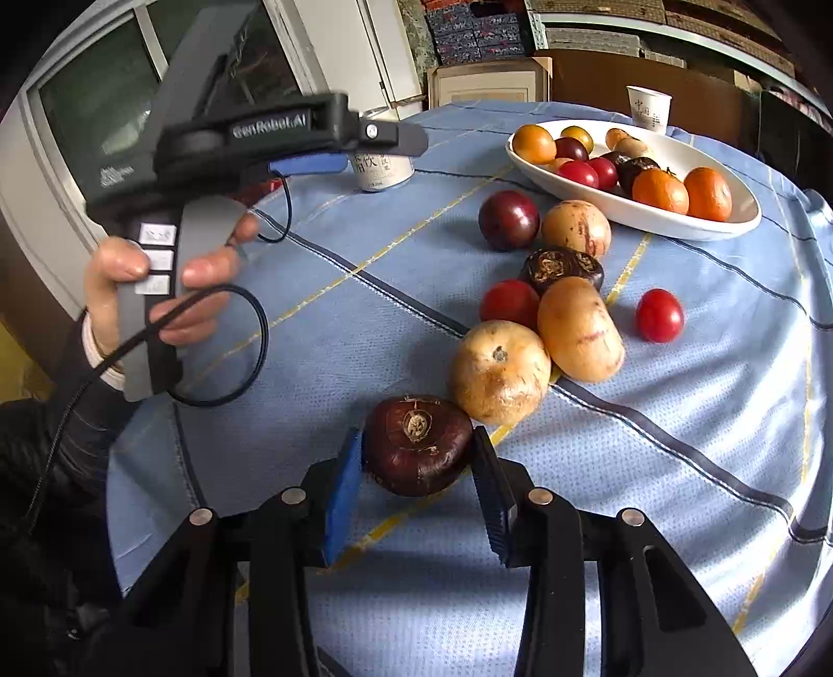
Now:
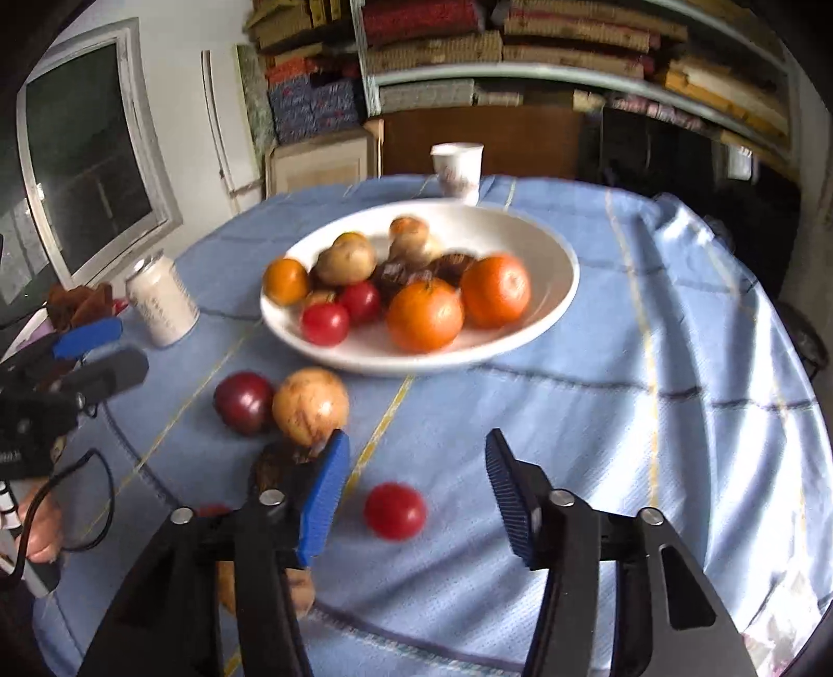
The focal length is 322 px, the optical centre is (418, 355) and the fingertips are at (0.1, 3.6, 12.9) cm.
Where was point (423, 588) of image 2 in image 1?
[675, 389]
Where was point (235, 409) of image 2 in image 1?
[508, 217]
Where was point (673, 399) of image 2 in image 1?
[819, 327]
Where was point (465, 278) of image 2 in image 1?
[688, 179]
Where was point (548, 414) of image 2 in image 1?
[745, 295]
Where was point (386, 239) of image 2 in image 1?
[602, 143]
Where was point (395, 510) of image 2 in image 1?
[664, 310]
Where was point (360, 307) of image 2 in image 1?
[604, 176]
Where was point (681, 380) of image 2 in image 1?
[824, 317]
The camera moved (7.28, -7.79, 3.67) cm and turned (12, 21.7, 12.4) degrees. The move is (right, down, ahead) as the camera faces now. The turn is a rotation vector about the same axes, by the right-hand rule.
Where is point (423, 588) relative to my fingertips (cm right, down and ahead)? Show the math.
In image 1: (675, 389)
Lens distortion: too large to triangulate
Depth ≈ 11.1 cm
Right of the camera ≈ 0.2 cm
Down from the camera ≈ 10.0 cm
Offset = (right, down, depth) - fingertips = (0.2, 10.0, 11.1) - (0.1, 3.6, 12.9) = (0.1, 6.4, -1.8) cm
If I closed now, would that point be between the fingertips? no
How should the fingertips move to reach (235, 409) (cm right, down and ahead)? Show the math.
In image 1: (508, 217)
Lens distortion: too large to triangulate
Depth ≈ 15.7 cm
Right of the camera ≈ -10.3 cm
Down from the camera ≈ 3.0 cm
Offset = (right, down, depth) - fingertips = (-10.3, 3.0, 15.7) - (0.1, 3.6, 12.9) = (-10.4, -0.6, 2.8) cm
If I closed now, would that point be between the fingertips? no
